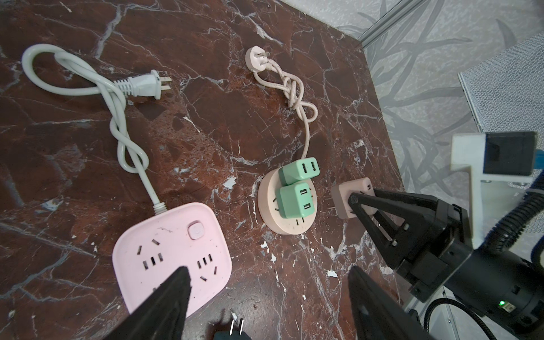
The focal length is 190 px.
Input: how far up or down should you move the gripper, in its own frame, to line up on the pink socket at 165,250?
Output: 6.3 centimeters down.
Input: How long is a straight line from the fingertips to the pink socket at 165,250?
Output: 14.2 centimeters.
